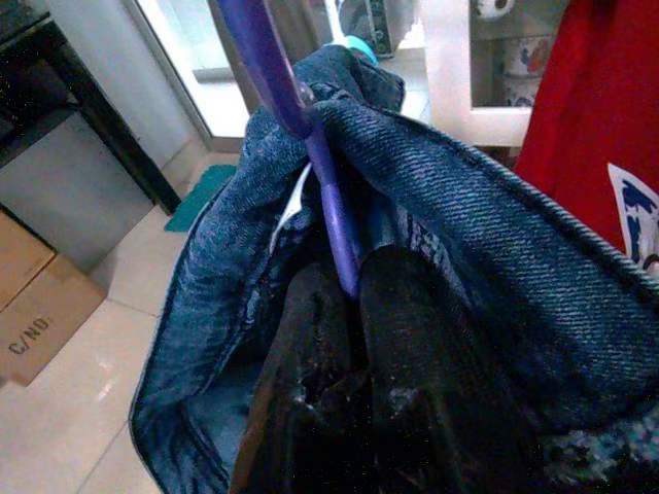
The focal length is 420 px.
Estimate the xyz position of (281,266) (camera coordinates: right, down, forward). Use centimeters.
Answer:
(-1.3, 0.7, 11.1)

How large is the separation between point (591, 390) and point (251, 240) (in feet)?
0.255

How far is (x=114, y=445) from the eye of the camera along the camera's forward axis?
92.3 centimetres

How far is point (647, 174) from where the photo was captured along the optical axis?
244mm

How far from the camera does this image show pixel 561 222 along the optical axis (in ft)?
0.229

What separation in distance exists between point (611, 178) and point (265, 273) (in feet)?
0.863

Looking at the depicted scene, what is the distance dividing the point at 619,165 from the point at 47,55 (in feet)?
4.092

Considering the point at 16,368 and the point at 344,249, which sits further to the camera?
the point at 16,368

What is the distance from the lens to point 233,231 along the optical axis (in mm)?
103

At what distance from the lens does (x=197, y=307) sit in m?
0.117

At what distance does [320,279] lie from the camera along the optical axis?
0.272 ft

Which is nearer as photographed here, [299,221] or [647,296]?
[647,296]

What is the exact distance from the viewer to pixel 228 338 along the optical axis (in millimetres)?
125

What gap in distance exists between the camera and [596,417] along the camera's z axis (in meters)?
0.070

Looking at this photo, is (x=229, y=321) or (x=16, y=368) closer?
(x=229, y=321)

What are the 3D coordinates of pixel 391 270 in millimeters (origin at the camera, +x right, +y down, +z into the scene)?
(11, 5, 75)

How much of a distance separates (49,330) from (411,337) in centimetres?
134.4

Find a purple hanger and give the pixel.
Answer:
(299, 134)
